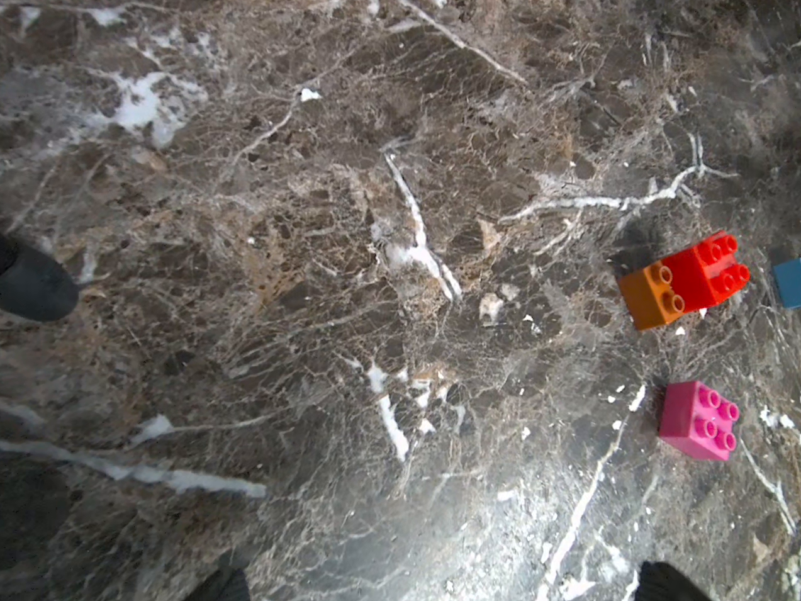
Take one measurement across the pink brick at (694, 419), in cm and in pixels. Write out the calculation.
Physical size ≈ 3.9 cm
Edge pixels: (661, 414), (733, 426)
Size in the image = √((733 - 661)² + (426 - 414)²) = 73 px
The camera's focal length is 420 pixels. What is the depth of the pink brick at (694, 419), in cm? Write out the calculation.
Distance from the camera = focal length · physical size / size in the image = 420 · 3.9 / 73 = 22.4 cm
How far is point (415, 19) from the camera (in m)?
0.221
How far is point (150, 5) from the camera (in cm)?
16.7
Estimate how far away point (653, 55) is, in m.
0.306
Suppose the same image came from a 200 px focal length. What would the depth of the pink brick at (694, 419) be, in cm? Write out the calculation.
Distance from the camera = focal length · physical size / size in the image = 200 · 3.9 / 73 = 10.7 cm
